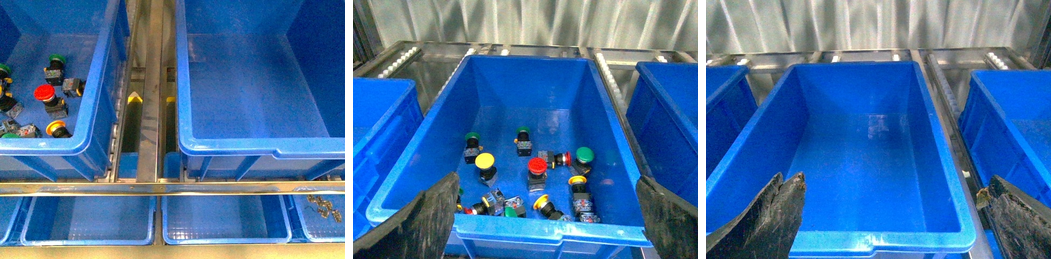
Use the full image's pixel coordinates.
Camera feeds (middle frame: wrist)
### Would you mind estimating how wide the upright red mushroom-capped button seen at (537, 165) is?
Best guess: 4.0 centimetres.

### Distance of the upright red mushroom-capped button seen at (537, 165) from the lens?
43.8 centimetres or so.

